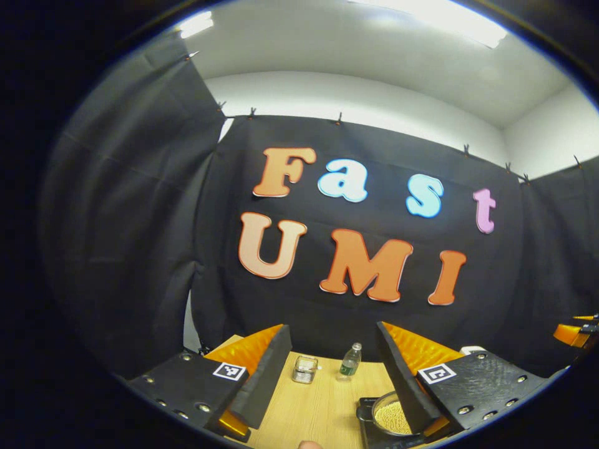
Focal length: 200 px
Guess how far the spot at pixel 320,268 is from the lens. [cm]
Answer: 84.7 cm
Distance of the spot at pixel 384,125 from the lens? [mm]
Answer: 1044 mm
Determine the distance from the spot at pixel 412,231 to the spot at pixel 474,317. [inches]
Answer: 27.1 in
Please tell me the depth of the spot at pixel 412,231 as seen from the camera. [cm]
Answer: 80.1 cm
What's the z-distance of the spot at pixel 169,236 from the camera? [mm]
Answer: 749 mm
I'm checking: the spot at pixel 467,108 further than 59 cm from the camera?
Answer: yep
